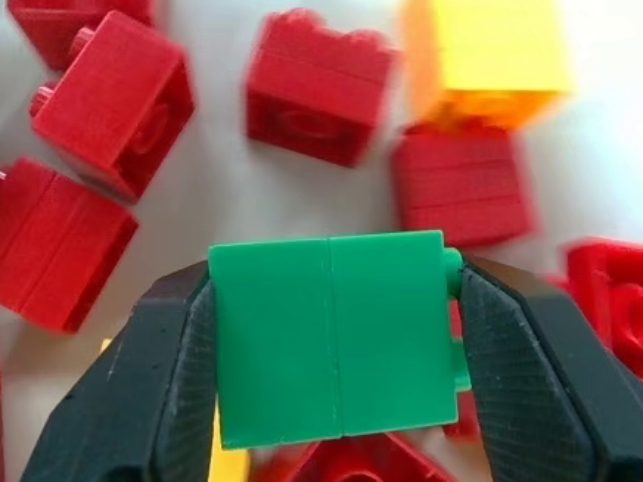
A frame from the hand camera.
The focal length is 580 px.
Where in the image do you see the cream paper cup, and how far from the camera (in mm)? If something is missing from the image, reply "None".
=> None
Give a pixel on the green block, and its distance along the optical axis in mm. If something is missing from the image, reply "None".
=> (334, 336), 94 millimetres
